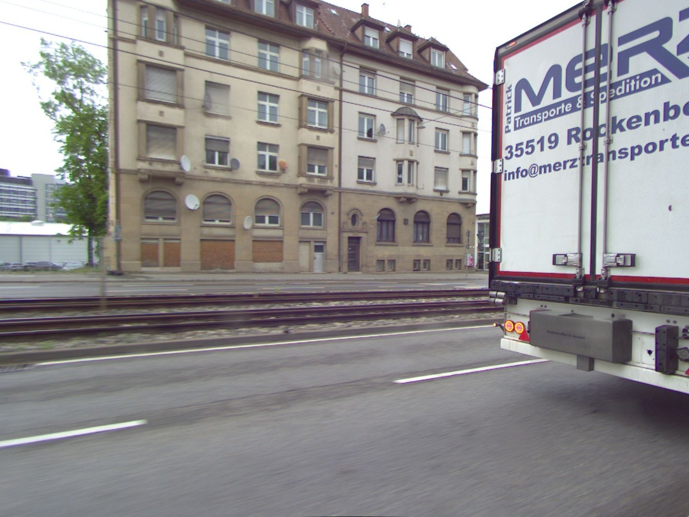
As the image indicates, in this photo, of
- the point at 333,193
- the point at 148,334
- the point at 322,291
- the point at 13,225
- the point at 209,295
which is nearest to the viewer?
the point at 148,334

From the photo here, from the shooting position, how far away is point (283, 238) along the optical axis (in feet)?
96.4

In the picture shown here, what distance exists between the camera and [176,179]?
25968mm

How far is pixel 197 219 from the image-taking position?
2668 centimetres

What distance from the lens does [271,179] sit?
2868 cm

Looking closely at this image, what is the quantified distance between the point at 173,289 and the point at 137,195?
39.1ft

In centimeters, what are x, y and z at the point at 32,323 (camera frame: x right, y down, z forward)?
(-580, 117, 809)

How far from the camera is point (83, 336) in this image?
6.93 m

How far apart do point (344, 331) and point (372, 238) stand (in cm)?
2469

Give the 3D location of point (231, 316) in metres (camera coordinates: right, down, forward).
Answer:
(-2.57, 1.27, 9.71)

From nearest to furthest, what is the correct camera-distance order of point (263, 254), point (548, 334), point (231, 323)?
point (548, 334)
point (231, 323)
point (263, 254)

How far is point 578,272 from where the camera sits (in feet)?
11.1

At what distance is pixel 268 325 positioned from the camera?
8.60 m

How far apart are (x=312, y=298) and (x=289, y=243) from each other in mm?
16846

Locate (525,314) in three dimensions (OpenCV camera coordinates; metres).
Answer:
(1.70, 0.50, 3.92)

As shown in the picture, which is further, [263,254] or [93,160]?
[93,160]

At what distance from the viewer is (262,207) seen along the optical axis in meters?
28.9

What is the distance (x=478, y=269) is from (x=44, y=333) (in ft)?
23.5

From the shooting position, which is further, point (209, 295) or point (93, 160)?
point (93, 160)

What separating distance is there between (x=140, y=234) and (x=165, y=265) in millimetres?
2208

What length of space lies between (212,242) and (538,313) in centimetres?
2570

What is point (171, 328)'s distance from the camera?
26.7ft

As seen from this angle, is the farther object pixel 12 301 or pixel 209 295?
pixel 209 295
